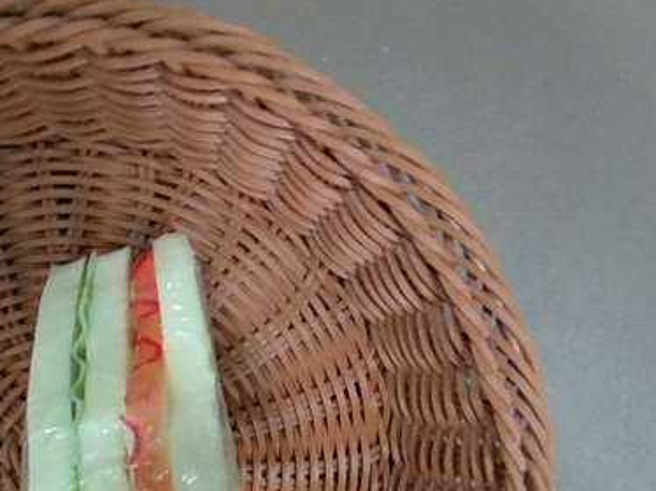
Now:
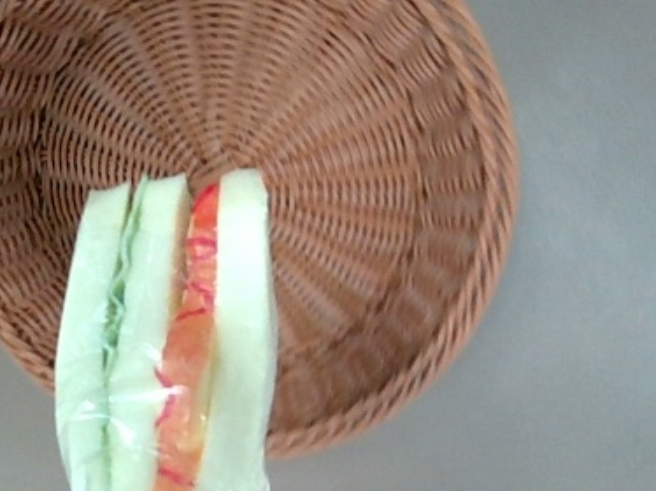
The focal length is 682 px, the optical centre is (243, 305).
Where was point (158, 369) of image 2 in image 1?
moved
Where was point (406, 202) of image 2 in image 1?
[363, 477]
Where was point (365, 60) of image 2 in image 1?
[300, 273]
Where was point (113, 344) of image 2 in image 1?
moved
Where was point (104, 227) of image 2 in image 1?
moved
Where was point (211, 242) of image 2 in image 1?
moved
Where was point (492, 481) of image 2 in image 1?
out of view
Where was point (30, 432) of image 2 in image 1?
out of view
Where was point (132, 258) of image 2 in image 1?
moved
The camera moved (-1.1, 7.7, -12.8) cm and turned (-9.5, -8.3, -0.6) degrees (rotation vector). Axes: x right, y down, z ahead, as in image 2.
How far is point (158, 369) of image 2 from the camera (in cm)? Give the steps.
In image 1: it moved, so can't triangulate
Estimated depth ≈ 15.3 cm
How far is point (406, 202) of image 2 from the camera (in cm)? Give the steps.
In image 1: (363, 477)
Lens distortion: small
Without the rotation = (363, 477) rotated by (9.5, 8.3, 0.6) degrees = (462, 366)
Shift in y = 366 - 202 = 164 px
Pixels from centre = 366 - 305 = 61 px
Depth = (focal length × move down - pixels from centre × move ahead) / shift = (682 × 7.7 - 61 × (-12.8)) / 164 = (5251.4 - (-780.8)) / 164 = 6032.2 / 164 = 36.8 cm
